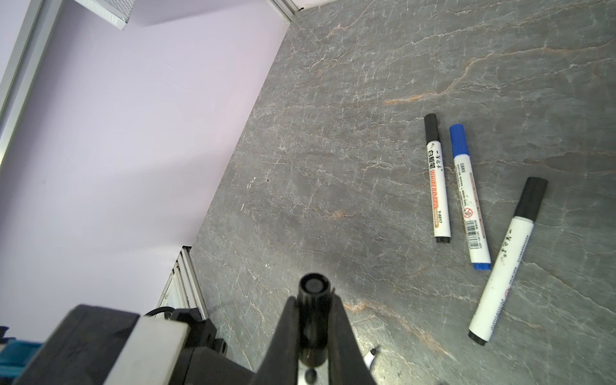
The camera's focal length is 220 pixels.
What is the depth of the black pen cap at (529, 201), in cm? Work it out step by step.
Physical span ≈ 3.3 cm
Opposite edges: (524, 217), (538, 177)
Span in the image = √((538 - 524)² + (217 - 177)²) = 42 px
Distance from the camera = focal length · physical span / span in the image = 220 · 3.3 / 42 = 17.3 cm
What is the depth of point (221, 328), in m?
0.43
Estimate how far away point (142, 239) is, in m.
0.59
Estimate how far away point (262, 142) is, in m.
0.52
